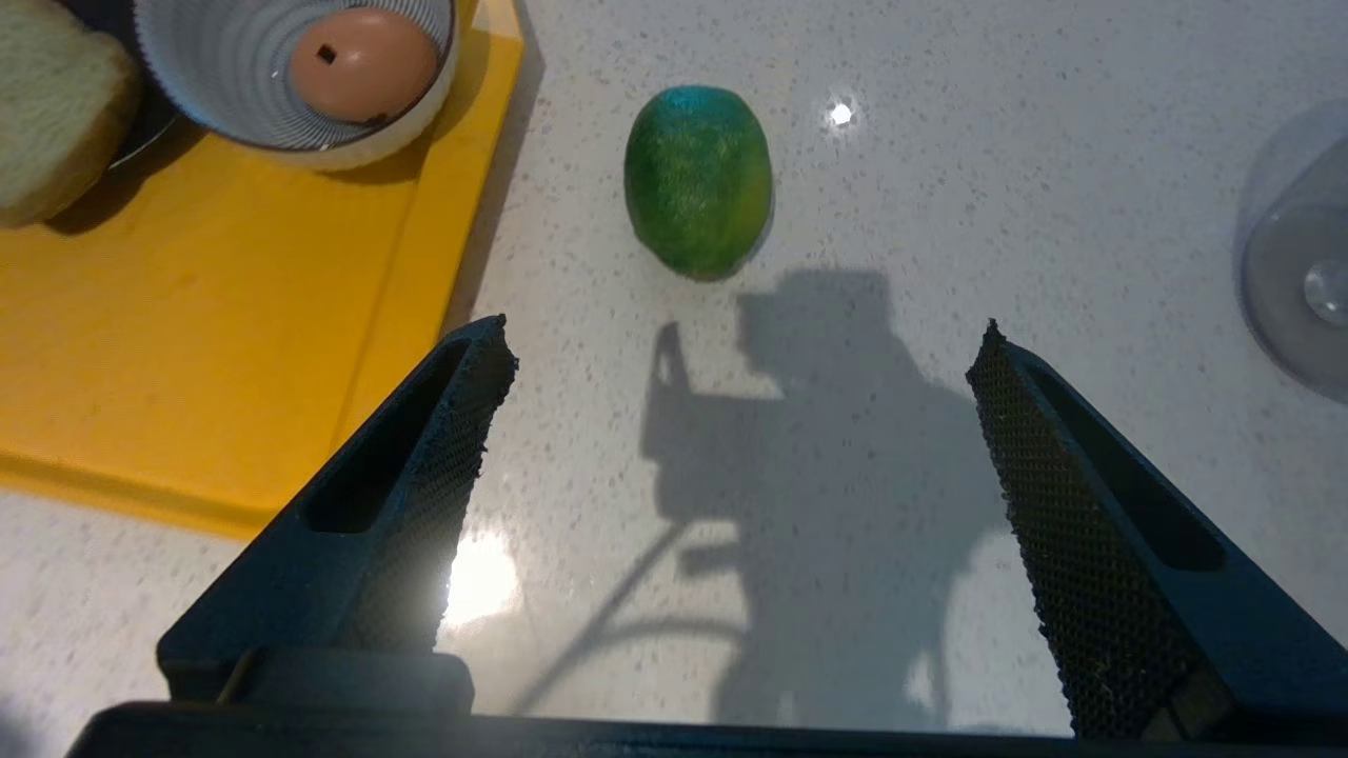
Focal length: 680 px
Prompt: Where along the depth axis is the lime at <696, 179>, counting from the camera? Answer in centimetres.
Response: 27.3 centimetres

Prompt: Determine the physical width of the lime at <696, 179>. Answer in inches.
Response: 2.4 inches

